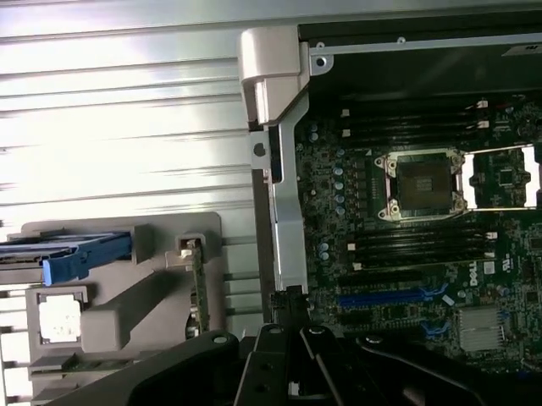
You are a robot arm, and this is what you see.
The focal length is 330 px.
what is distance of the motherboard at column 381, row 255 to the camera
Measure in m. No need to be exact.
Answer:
0.35 m
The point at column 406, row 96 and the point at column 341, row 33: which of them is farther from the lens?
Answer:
the point at column 406, row 96
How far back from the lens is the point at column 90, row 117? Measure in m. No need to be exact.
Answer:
0.37 m
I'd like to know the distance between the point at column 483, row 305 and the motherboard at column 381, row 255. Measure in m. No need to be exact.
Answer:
0.13 m
